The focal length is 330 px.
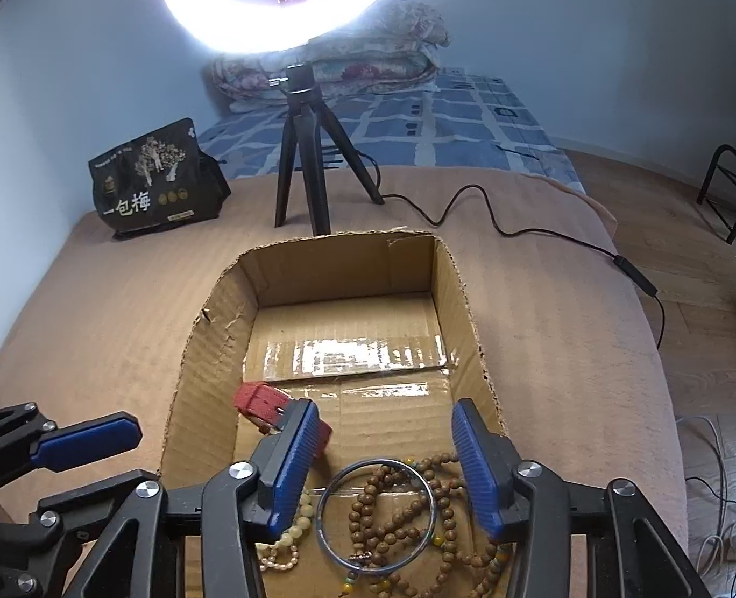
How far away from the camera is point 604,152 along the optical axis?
1.203 m

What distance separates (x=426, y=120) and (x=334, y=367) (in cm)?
62.6

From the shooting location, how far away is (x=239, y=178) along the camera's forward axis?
500 millimetres

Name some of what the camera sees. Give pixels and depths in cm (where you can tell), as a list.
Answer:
- black tripod (306, 147): 27.6 cm
- red-strap watch (261, 401): 16.4 cm
- open cardboard box (339, 265): 26.2 cm
- pale green bead bracelet (293, 532)
- black printed bag (156, 179): 38.7 cm
- metal bangle (377, 515)

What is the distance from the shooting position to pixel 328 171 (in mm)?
465

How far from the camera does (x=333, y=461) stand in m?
0.191

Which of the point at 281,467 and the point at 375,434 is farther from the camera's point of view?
the point at 375,434

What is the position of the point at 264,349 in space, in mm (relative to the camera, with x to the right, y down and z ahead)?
(-83, 39, 253)

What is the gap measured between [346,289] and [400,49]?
869 millimetres

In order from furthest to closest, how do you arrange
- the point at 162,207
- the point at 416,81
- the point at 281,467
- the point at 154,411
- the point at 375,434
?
the point at 416,81 > the point at 162,207 > the point at 154,411 > the point at 375,434 > the point at 281,467

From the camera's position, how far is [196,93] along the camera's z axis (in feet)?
2.763

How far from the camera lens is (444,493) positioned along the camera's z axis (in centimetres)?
15.6

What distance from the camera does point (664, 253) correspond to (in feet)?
2.432

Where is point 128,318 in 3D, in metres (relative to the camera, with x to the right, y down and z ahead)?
(-0.283, 0.017, 0.315)

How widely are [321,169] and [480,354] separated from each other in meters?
0.218

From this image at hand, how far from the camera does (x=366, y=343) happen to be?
247 millimetres

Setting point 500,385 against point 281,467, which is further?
point 500,385

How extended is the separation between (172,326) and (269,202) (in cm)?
22.0
